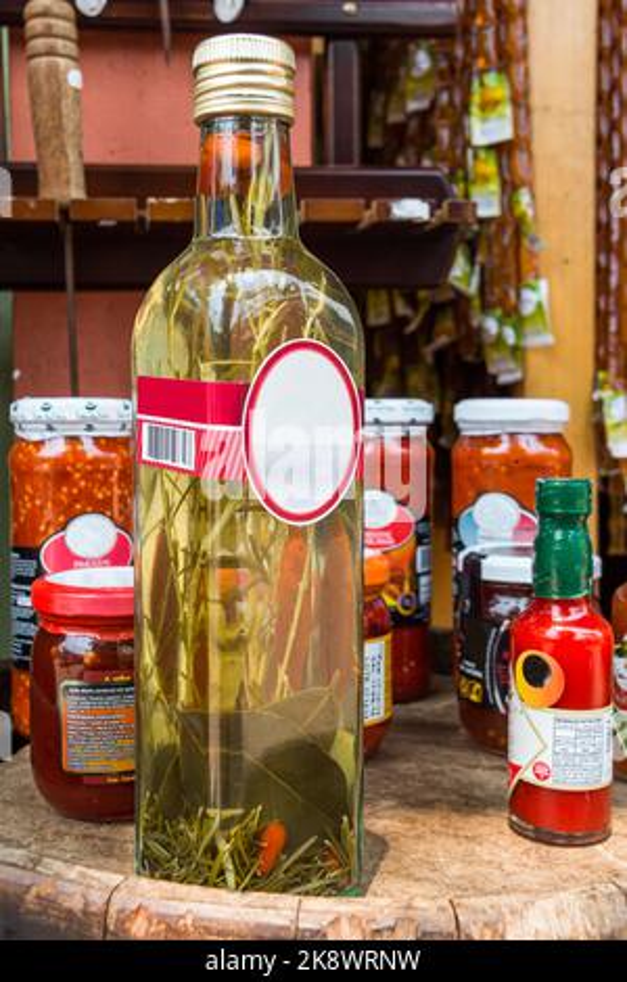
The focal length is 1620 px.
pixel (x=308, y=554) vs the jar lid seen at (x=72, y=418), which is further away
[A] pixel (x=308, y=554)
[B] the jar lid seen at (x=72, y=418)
[B] the jar lid seen at (x=72, y=418)
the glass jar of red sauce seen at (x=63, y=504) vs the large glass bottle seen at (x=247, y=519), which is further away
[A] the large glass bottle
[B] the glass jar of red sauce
[B] the glass jar of red sauce
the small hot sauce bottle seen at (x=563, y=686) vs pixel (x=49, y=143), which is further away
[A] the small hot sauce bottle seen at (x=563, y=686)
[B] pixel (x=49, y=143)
[B] pixel (x=49, y=143)
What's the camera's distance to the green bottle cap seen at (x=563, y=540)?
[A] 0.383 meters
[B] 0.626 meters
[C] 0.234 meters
[B] 0.626 meters
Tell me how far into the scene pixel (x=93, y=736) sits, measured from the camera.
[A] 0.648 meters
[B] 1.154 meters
[A] 0.648 meters
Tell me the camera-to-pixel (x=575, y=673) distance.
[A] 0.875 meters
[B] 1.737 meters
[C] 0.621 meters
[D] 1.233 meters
[C] 0.621 meters
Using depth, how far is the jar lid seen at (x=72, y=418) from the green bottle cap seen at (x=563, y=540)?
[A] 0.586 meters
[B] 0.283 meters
[B] 0.283 meters
